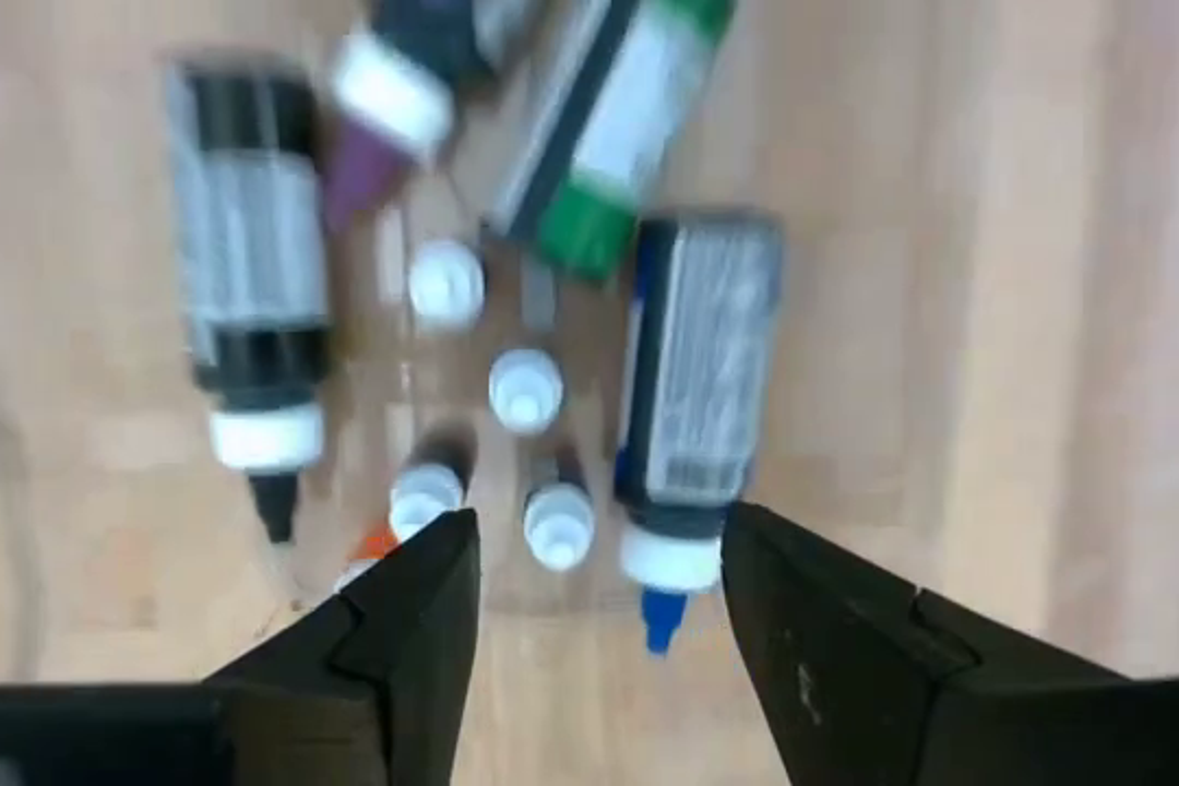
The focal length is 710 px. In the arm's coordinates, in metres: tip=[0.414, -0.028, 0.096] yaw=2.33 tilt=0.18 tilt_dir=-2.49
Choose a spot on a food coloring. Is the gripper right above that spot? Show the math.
Food coloring: pixel (529, 394)
Where the gripper would land: (560, 410)
Offset right in the image: about -0.009 m
Offset up in the image: about 0.009 m
Image right, in the arm's axes = (cos(yaw), sin(yaw)) = (cos(2.33), sin(2.33)) = (-0.688, 0.725)
Image up, in the arm's axes = (-sin(yaw), cos(yaw)) = (-0.725, -0.688)
Move = offset right * image right + offset up * image up = -0.009 * (-0.688, 0.725) + 0.009 * (-0.725, -0.688) = (0.000, -0.013) m
Goal = tip + move = (0.414, -0.028) + (0.000, -0.013) = (0.414, -0.041) m
Distance to move = sqrt(0.000^2 + (-0.013)^2) = 0.013 m
Lined up (within 0.02 m)? 0.013 < 0.02, so yes
